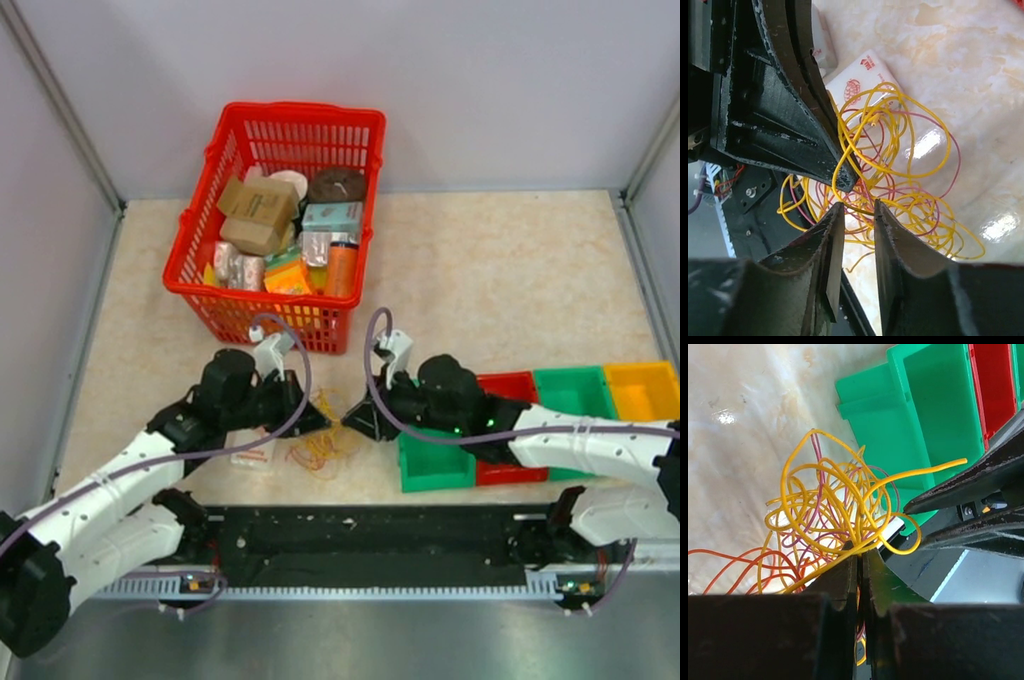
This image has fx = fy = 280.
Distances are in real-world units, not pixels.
pixel (x=1001, y=194) → pixel (x=776, y=160) length: 7.1 in.
true distance the white packet near (x=864, y=75) to pixel (x=979, y=157): 5.7 in.
range delta pixel (x=931, y=118) minus pixel (x=776, y=160): 4.1 in.
